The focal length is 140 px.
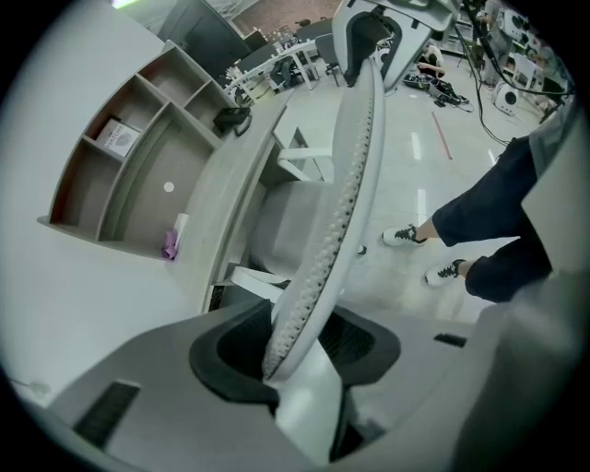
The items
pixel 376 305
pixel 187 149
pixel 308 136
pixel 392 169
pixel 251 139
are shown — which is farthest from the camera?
pixel 308 136

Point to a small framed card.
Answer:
[116, 136]

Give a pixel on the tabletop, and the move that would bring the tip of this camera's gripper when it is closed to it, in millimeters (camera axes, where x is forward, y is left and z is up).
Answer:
[230, 183], offset (327, 214, 223)

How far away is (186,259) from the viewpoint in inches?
17.55

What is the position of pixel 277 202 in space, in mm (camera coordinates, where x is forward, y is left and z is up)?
(713, 76, 163)

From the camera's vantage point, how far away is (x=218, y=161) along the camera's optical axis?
55.2 cm

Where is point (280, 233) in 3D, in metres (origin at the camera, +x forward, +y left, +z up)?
(0.634, 0.050, -0.001)

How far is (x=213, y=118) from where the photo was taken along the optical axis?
595 mm

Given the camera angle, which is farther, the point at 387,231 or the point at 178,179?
the point at 387,231

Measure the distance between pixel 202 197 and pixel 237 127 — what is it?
414mm

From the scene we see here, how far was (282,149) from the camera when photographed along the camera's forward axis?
0.589 m

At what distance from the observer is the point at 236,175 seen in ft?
1.434

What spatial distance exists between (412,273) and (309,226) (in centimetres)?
69.6

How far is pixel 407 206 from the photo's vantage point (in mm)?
756

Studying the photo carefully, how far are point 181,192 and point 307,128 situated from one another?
1489 millimetres

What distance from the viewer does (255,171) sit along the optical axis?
48.2cm

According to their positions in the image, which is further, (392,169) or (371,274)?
(392,169)

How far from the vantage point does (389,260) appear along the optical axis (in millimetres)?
733

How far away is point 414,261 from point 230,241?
0.973 meters
